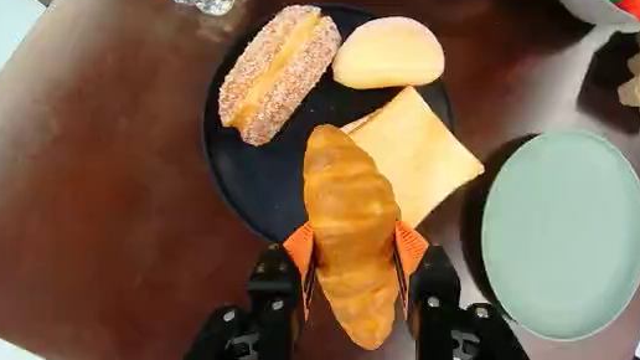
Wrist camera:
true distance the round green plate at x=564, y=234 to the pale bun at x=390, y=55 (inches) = 12.2
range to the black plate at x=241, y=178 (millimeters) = 280
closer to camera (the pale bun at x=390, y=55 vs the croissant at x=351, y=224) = croissant
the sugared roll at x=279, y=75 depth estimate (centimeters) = 24.0
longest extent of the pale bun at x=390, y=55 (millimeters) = 103
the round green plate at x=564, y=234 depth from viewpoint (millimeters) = 366
